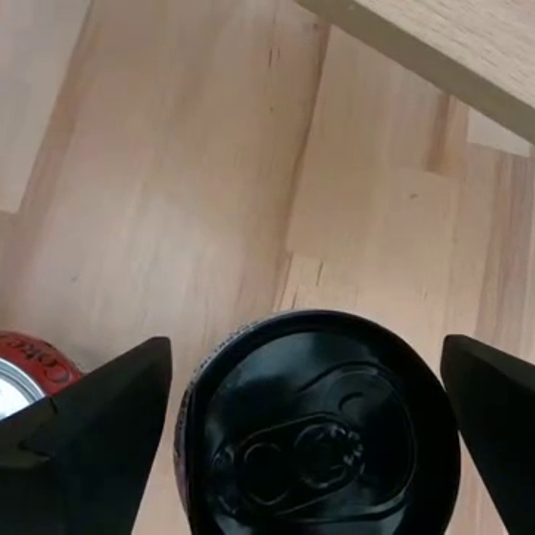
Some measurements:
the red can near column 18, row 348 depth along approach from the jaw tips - 1.9 centimeters
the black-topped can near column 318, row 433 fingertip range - 2.0 centimeters
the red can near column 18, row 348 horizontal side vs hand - left
